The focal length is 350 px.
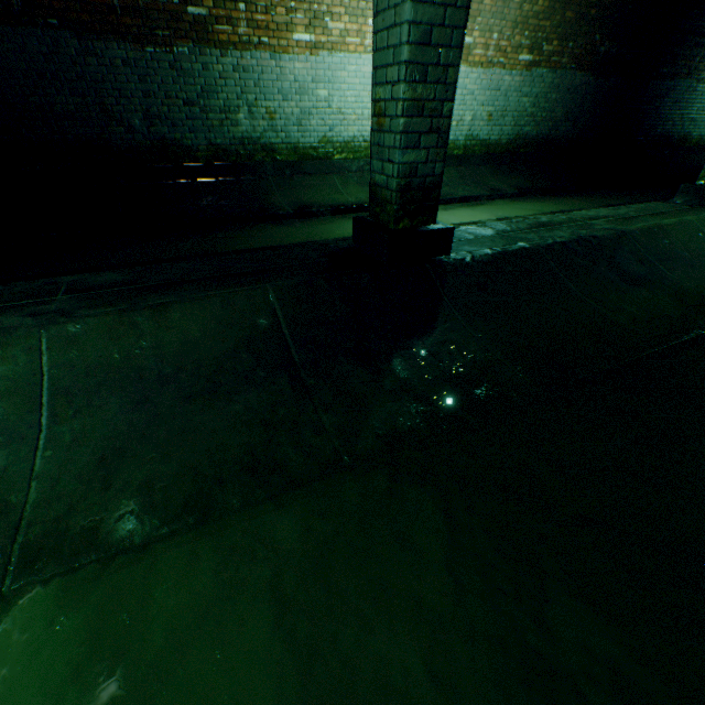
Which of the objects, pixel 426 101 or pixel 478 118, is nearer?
pixel 426 101

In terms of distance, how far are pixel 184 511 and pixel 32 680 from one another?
1.93ft

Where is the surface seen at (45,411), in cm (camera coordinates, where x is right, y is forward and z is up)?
(-150, 172, -29)

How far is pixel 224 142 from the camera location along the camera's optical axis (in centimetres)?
615

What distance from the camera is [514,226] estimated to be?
379 centimetres

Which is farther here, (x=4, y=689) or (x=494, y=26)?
(x=494, y=26)

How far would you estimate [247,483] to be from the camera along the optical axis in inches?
60.2

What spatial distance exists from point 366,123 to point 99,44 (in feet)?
14.2

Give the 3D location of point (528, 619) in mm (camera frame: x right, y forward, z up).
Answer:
(615, 1234, -935)

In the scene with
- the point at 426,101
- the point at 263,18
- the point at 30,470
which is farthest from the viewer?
the point at 263,18

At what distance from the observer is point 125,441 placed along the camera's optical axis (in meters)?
1.66

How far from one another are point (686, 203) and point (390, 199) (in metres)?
4.92

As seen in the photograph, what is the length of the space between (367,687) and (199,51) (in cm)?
751

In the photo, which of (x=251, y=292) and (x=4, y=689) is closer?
(x=4, y=689)

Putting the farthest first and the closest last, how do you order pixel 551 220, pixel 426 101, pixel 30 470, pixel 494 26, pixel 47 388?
pixel 494 26 → pixel 551 220 → pixel 426 101 → pixel 47 388 → pixel 30 470

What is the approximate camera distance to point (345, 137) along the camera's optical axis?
6.93 m

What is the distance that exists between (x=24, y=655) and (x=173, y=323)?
1.50 meters

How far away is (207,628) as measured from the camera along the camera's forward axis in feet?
3.95

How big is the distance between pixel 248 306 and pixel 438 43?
2.04m

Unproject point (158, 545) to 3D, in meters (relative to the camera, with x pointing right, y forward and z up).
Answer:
(-0.75, 1.36, -0.75)

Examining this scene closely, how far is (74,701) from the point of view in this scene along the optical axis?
1.05 meters

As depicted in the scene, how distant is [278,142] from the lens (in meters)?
6.50

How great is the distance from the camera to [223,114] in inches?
234
